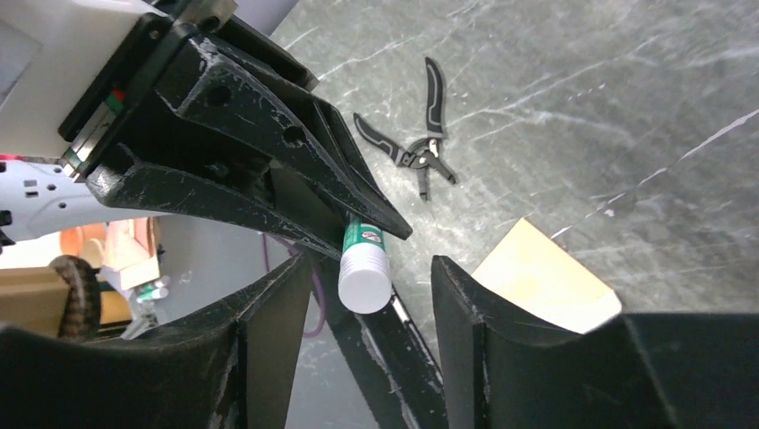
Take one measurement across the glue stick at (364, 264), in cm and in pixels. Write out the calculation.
True span ≈ 1.9 cm
Endpoints: (340, 264), (388, 264)
Apparent span = 388 - 340 = 48 px
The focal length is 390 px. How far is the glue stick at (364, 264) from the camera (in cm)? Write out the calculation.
Distance = focal length * true span / apparent span = 390 * 1.9 / 48 = 15.4 cm
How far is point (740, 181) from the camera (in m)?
0.336
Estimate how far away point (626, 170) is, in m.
0.379
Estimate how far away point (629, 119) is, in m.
0.379
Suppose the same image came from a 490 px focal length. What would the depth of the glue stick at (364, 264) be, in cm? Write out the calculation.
Distance = focal length * true span / apparent span = 490 * 1.9 / 48 = 19.4 cm
